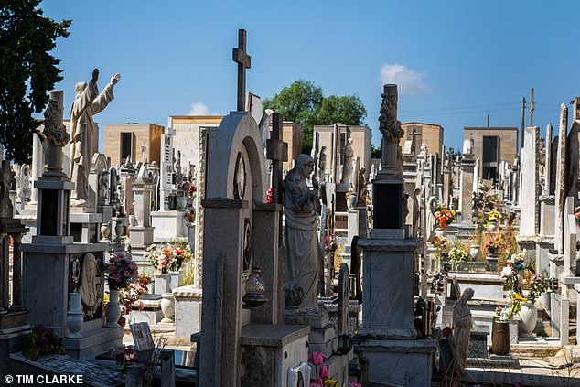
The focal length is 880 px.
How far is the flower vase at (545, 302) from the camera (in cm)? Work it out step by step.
Endpoints: (546, 291), (546, 311)
Real span ≈ 34.5 cm
Span in pixels = 311 - 291 = 20 px
Distance = focal length × real span / span in pixels = 880 × 34.5 / 20 = 1518.0 cm
